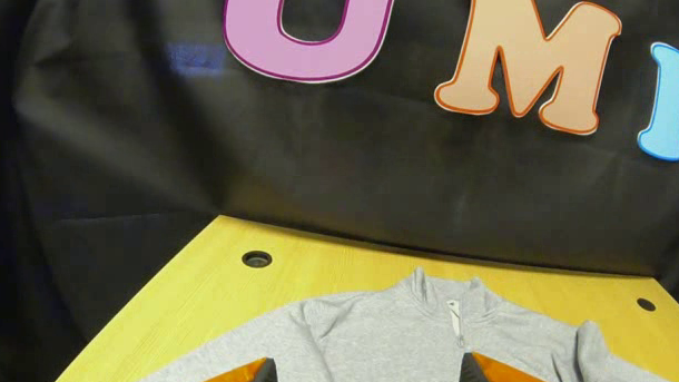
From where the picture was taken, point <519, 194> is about 59.1 cm away.
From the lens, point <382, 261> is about 65.3 cm away.
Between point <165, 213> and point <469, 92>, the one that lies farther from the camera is point <165, 213>.
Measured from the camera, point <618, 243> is 58.5 cm away.
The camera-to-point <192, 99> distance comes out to 59.9 cm.
